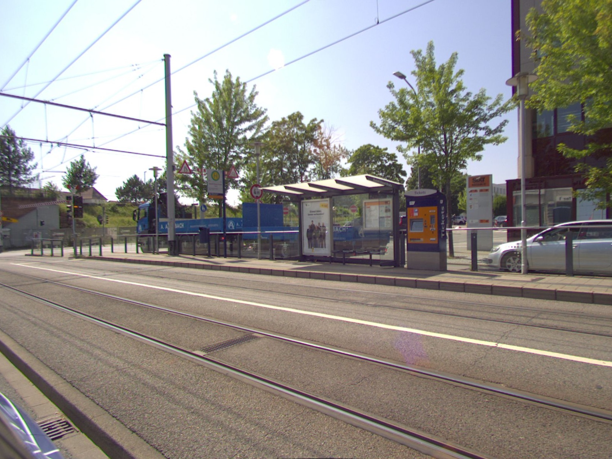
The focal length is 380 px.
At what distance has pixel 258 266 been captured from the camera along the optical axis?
445 inches

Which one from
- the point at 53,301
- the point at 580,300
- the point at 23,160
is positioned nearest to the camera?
the point at 580,300

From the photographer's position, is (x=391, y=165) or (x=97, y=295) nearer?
(x=97, y=295)

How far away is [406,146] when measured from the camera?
1559 centimetres

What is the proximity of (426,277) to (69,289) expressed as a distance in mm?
8384

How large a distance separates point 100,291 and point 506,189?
54.9ft

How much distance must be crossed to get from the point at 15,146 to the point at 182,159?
1493 inches

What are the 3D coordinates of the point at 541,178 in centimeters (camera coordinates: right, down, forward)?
(1052, -222, 1656)

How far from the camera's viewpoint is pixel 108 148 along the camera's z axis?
681 inches

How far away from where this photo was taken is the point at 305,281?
914 centimetres

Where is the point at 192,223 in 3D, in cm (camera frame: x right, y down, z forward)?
(-586, -29, 2017)

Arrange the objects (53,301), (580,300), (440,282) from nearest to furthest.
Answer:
1. (580,300)
2. (440,282)
3. (53,301)

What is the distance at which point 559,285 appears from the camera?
6.04 m

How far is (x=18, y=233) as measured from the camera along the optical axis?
44288 mm

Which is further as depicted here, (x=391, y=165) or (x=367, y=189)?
(x=391, y=165)

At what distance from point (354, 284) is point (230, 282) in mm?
3091

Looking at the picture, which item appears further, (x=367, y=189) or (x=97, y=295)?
(x=367, y=189)

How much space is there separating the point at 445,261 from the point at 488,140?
723 centimetres

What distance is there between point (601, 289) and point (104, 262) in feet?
62.4

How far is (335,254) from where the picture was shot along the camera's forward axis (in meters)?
12.4

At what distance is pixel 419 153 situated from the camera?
15354mm

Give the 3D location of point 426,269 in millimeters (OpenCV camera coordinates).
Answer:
(2899, 924, 9065)

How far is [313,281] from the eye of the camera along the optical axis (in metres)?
9.15
